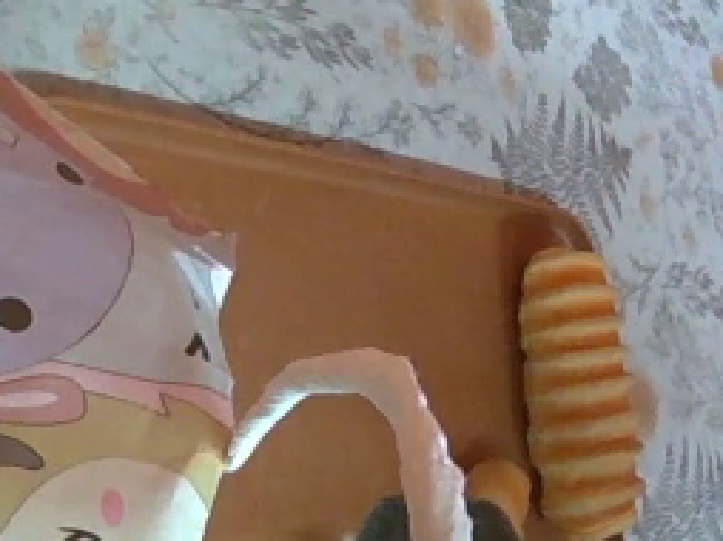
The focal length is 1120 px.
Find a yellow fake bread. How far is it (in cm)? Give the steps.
Location: (576, 382)
Opposite edges: (551, 248), (601, 540)
Apparent span = √((601 − 551)² + (540 − 248)²) = 296 px
True span ≈ 14.6 cm
Depth = focal length × true span ÷ apparent span = 1120 × 14.6 ÷ 296 = 55.2 cm
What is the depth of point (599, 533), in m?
0.548
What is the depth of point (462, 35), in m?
0.600
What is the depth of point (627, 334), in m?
0.670
